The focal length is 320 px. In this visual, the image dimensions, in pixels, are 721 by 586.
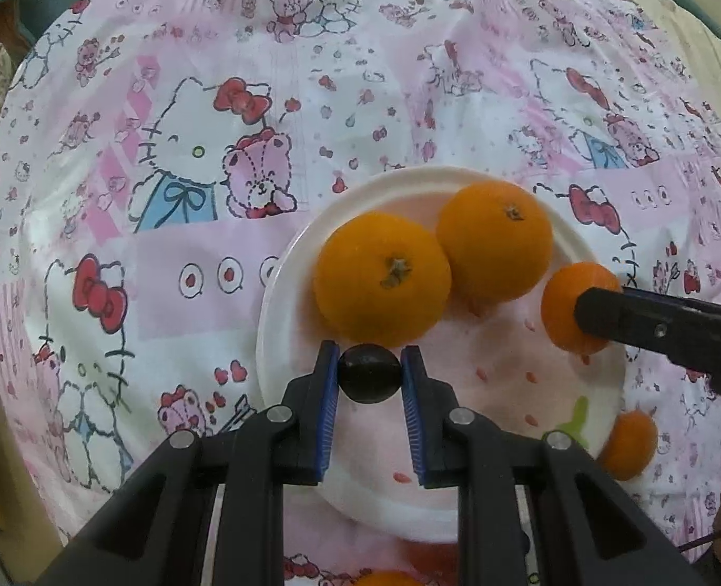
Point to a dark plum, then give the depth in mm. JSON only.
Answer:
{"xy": [369, 374], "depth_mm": 110}

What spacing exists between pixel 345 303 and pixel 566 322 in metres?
0.10

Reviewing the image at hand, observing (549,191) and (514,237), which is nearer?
(514,237)

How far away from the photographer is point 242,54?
0.660 feet

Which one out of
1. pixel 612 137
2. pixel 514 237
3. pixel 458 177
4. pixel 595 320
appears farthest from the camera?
pixel 612 137

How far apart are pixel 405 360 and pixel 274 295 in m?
0.07

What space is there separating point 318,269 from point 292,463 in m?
0.09

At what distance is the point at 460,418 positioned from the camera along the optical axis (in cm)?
7.8

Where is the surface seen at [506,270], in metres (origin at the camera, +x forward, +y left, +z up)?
(0.141, -0.068, 0.010)

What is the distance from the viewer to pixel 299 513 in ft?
0.44

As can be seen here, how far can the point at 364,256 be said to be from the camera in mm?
127

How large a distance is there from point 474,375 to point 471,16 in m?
0.32

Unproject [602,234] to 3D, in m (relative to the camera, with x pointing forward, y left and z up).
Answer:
(0.178, -0.169, 0.038)

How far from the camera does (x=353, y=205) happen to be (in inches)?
6.58

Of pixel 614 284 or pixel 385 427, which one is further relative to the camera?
pixel 385 427

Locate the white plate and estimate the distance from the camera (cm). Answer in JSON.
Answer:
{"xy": [283, 303], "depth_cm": 15.0}

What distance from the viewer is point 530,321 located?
17.3 centimetres

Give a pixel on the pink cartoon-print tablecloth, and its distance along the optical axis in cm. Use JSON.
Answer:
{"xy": [209, 230], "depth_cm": 16.2}

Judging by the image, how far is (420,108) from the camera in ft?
0.62

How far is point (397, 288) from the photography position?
12.6 centimetres
